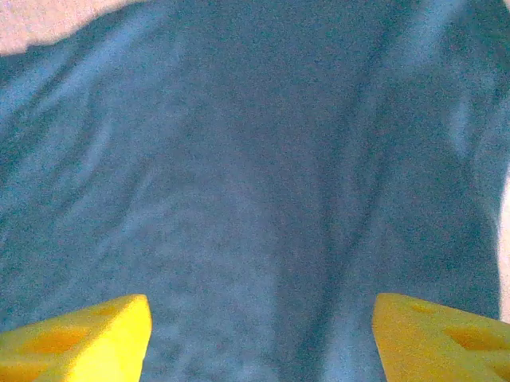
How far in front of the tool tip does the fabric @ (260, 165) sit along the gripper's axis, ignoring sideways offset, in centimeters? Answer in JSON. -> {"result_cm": 15.9}
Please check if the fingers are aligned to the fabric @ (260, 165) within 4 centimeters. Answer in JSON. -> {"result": true}
